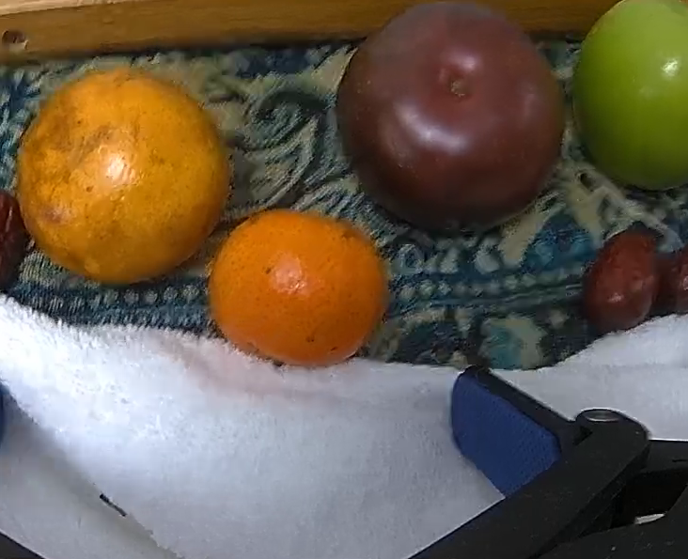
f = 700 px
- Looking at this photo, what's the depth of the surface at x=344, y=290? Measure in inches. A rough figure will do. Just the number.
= 6
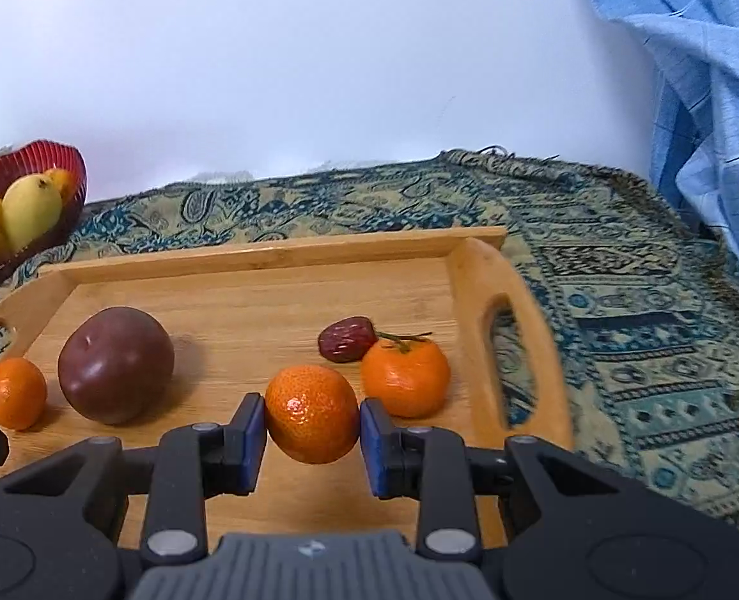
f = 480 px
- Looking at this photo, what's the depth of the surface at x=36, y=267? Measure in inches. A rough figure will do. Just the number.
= 15
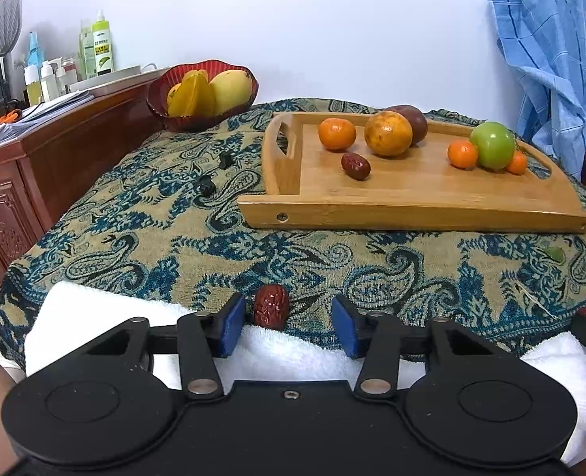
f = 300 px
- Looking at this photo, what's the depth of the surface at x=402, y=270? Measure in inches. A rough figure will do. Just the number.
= 8
